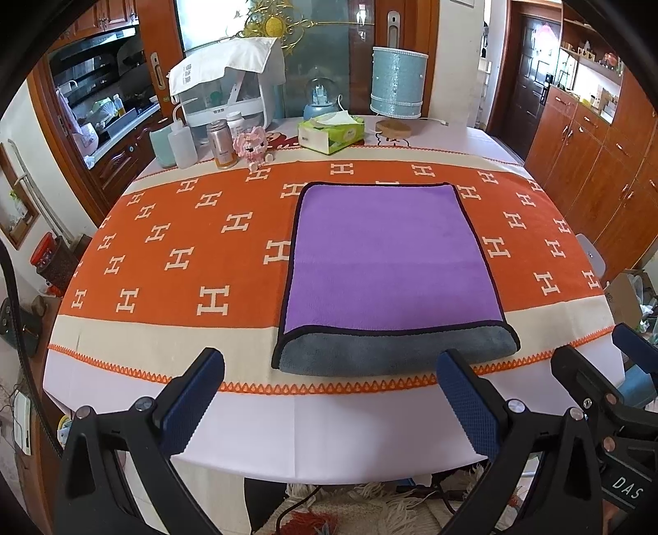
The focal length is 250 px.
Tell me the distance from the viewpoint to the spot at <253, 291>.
12.7 in.
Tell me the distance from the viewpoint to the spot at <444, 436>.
8.3 in.
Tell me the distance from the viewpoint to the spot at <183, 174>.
20.7 in.
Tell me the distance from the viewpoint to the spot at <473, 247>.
13.8 in.
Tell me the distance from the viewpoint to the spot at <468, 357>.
9.8 in.
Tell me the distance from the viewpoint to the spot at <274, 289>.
12.8 in.
